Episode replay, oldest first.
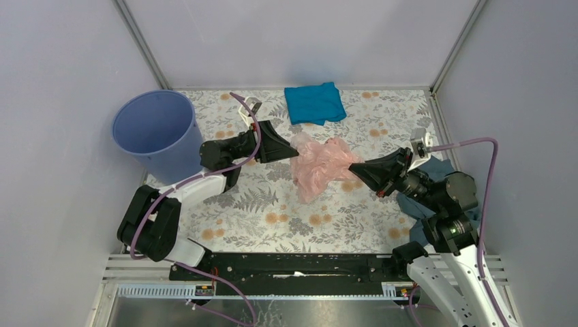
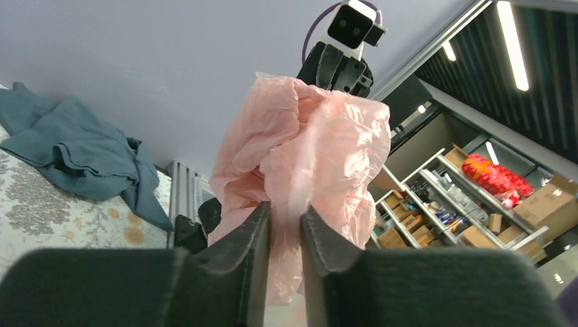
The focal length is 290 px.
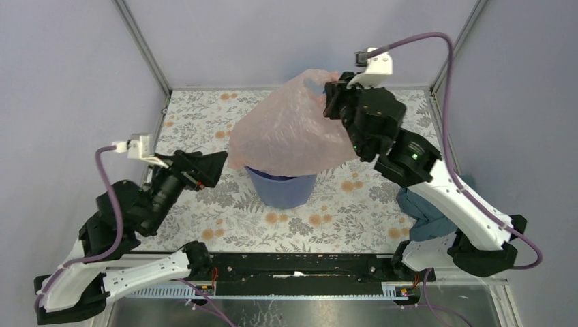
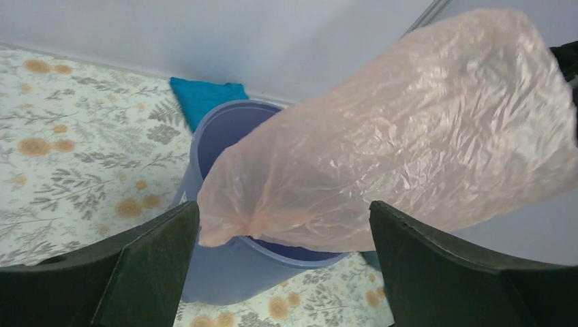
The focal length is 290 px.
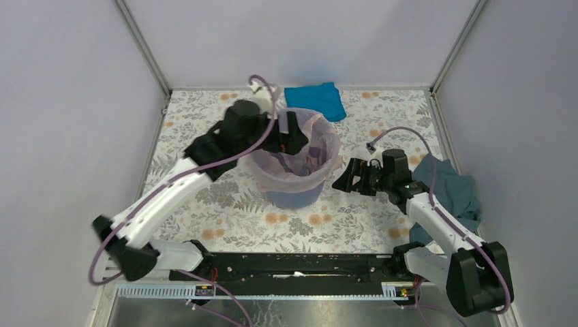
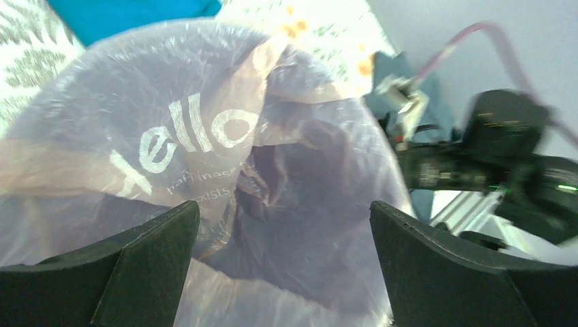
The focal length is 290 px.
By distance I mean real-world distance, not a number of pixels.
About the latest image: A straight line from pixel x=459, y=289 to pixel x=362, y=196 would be 0.16 m long.
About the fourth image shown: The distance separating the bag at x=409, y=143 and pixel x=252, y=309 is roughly 0.44 m.
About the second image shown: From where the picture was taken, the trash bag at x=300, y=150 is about 0.16 m away.
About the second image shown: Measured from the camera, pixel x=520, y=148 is 3.65 m away.
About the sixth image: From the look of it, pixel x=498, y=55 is 0.59 m from the camera.
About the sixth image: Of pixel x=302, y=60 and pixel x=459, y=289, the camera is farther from pixel x=302, y=60.
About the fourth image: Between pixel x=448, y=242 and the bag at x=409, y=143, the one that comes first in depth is pixel x=448, y=242.
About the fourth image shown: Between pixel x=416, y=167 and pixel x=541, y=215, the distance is 0.70 m.
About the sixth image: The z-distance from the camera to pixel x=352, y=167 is 0.23 m.
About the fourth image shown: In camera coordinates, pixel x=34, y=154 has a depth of 0.48 m.
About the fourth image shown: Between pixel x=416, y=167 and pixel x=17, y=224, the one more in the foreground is pixel x=416, y=167.
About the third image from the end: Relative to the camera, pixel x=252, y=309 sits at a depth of 0.52 m.
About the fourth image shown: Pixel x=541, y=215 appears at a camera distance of 0.69 m.
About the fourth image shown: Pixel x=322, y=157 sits 0.20 m from the camera.
